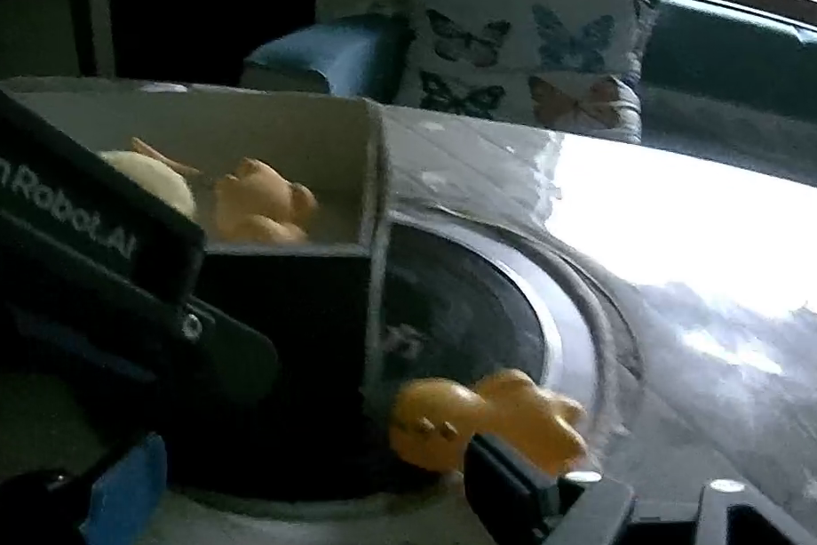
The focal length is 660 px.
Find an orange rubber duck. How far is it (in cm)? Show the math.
Pixel: (435, 420)
Endpoints: (391, 418), (575, 423)
Apparent size = √((575 − 391)² + (423 − 418)²) = 184 px
Actual size ≈ 6.6 cm
Distance from the camera = focal length × actual size / apparent size = 660 × 6.6 / 184 = 23.7 cm
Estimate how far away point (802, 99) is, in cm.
137.4
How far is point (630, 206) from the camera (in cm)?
43.0
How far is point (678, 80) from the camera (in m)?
1.519
